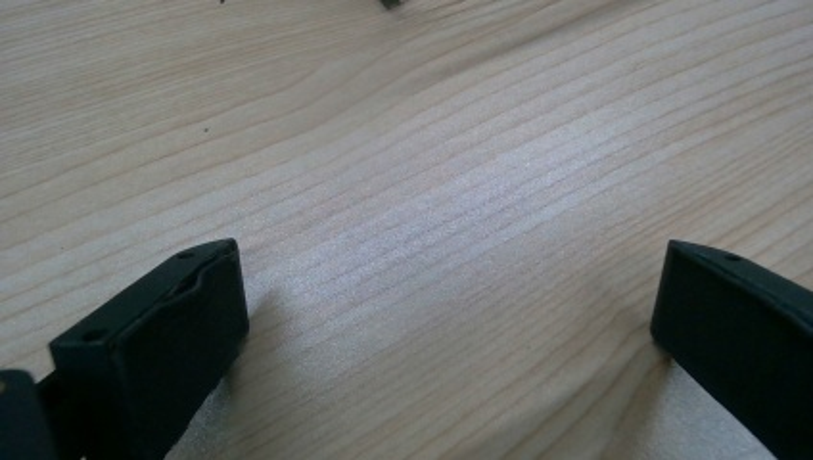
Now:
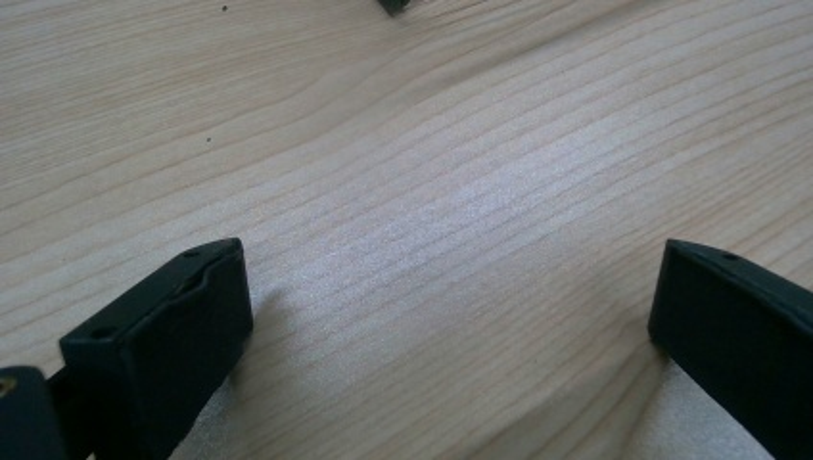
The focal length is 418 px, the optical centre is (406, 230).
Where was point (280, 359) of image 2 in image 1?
[277, 345]
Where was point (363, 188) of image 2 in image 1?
[359, 178]
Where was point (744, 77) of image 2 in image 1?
[738, 70]
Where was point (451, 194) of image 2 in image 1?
[446, 184]
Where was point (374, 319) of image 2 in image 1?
[370, 305]
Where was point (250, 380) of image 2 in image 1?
[246, 365]
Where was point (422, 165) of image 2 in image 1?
[418, 155]
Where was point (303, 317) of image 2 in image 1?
[299, 303]
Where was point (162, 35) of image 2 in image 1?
[159, 27]
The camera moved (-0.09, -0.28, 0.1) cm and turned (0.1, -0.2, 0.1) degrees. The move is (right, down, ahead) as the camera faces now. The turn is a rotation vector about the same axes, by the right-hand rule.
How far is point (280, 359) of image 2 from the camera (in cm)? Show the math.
Match in image 1: (277, 345)
Lens distortion: small
Corrected for the turn = (277, 345) rotated by (-0.1, 0.2, -0.1) degrees = (279, 346)
Disparity in y = 346 − 359 = -13 px
Pixels from centre = 346 − 230 = 116 px
Depth = (focal length × move down − pixels from centre × move ahead) ÷ disparity = (418 × (-0.28) − 116 × 0.1) ÷ (-13) = (-117.04 − 11.6) ÷ (-13) = -128.64 ÷ (-13) = 9.9 cm
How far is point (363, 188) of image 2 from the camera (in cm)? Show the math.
Match in image 1: (359, 178)
Lens distortion: small
Corrected for the turn = (359, 178) rotated by (-0.1, 0.2, -0.1) degrees = (360, 179)
Disparity in y = 179 − 188 = -9 px, too small to triangulate
Estimated depth ≈ 11.4 cm
